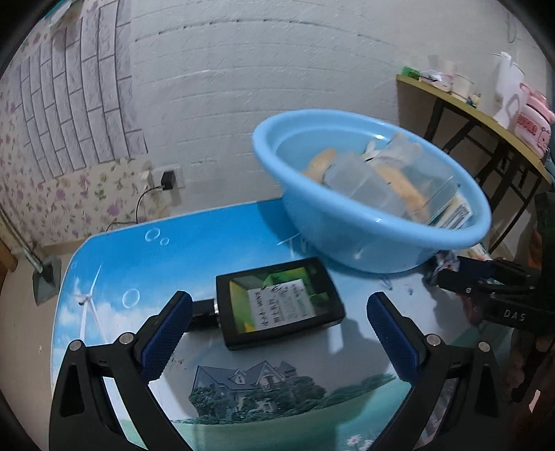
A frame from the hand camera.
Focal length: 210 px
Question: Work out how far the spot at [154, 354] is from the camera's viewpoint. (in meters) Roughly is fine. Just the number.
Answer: 0.06

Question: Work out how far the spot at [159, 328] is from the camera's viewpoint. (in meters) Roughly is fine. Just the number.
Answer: 0.07

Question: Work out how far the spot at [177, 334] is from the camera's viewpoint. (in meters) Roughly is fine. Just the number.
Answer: 0.09

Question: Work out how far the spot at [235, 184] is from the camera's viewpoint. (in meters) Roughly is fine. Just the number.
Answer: 0.79

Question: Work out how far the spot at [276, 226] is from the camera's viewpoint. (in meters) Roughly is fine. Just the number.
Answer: 0.23

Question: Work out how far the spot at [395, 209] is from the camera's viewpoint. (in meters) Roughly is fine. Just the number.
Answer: 0.13

